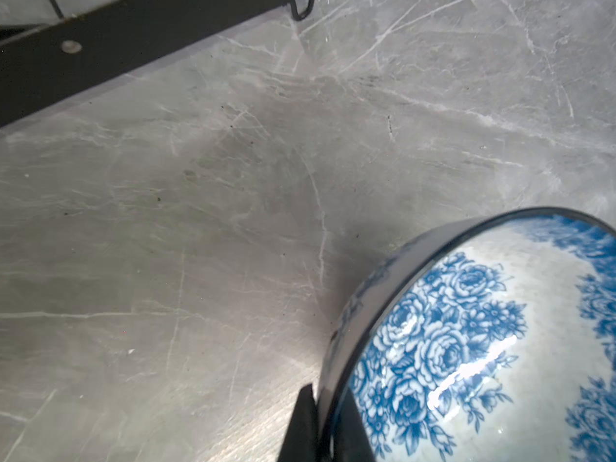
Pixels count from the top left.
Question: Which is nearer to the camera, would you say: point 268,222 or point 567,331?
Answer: point 567,331

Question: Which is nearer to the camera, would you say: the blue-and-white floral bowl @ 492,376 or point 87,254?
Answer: the blue-and-white floral bowl @ 492,376

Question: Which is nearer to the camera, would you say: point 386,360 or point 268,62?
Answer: point 386,360

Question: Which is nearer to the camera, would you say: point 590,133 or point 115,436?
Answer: point 115,436

